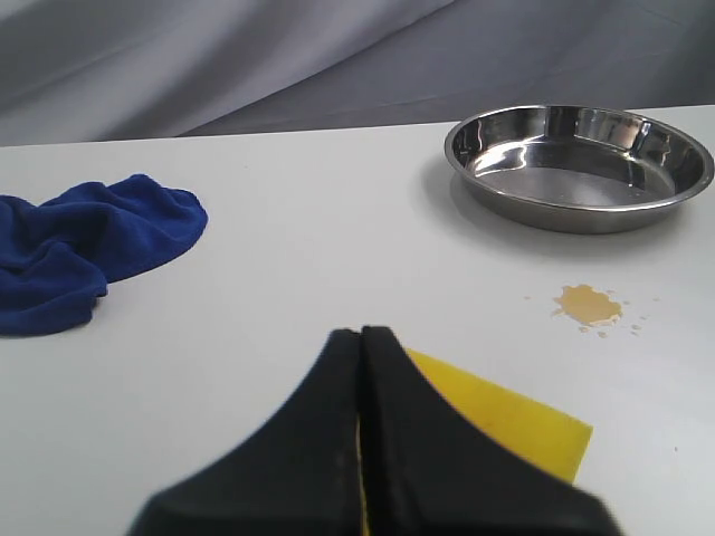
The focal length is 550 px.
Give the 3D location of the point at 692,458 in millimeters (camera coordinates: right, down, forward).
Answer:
(178, 114, 294)

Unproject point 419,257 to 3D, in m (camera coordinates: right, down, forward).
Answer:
(0.053, 0.012, 0.454)

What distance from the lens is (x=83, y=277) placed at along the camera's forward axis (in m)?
0.419

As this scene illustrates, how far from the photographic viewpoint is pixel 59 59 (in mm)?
1041

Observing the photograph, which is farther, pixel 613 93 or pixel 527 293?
pixel 613 93

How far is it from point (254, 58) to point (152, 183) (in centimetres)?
61.9

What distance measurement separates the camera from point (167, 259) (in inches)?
18.32

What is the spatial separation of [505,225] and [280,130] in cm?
75.4

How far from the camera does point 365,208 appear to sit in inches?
20.60

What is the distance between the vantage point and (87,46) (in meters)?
1.030

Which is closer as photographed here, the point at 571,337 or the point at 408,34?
the point at 571,337

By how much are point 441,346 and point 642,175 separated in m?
0.319

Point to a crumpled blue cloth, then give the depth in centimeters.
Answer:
[91, 239], 44.4 centimeters

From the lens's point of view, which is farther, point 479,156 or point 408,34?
point 408,34

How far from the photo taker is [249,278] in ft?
1.446

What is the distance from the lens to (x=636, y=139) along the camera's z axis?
0.575 metres

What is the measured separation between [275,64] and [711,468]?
96.8 cm

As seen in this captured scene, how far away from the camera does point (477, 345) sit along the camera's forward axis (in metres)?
0.369
